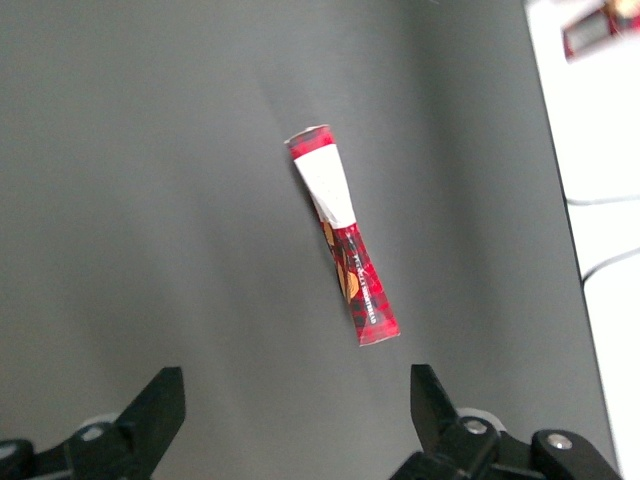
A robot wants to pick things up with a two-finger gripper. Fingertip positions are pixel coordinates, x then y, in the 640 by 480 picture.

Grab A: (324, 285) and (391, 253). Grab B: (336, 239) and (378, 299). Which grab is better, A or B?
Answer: A

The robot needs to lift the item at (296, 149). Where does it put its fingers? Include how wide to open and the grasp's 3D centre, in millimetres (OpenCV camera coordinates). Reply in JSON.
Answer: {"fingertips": [[327, 244], [369, 229]], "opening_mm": 44, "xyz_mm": [25, -8, 384]}

